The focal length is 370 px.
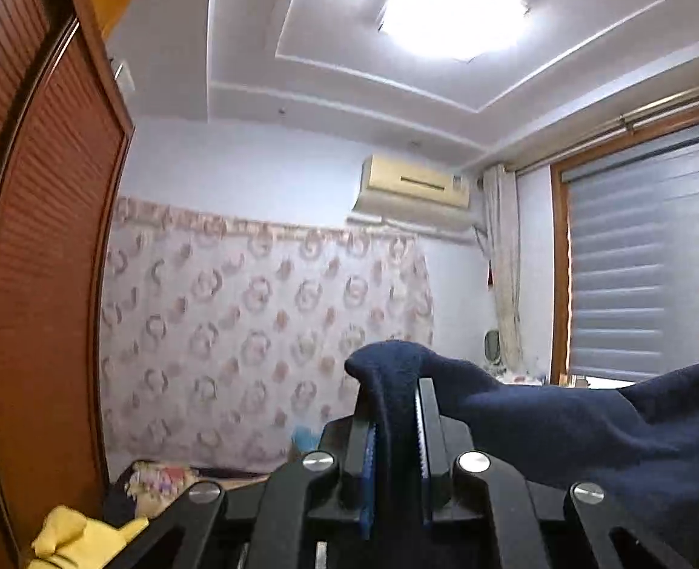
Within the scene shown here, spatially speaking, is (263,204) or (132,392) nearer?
(132,392)

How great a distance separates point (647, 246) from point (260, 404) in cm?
245.8

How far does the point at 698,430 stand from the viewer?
11.9 centimetres

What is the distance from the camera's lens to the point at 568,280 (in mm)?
2087

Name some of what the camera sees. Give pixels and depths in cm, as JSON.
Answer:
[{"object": "navy garment", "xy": [613, 435], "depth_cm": 12.6}]

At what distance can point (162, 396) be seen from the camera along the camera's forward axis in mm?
1978

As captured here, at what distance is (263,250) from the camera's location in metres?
2.28

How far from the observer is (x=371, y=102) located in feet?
6.85

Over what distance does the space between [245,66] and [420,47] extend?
95.7cm

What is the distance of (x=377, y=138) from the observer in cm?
248.2

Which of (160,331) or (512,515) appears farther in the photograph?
(160,331)

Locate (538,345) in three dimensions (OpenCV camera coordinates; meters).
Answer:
(1.237, 0.403, 2.217)

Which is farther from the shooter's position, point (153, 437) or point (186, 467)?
point (153, 437)

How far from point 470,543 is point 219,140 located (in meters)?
2.57

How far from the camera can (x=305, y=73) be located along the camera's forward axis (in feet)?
6.04

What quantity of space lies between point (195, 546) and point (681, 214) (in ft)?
7.23

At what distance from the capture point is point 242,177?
2280 mm

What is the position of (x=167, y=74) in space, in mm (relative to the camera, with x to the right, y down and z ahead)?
(-1078, -1178, 1703)
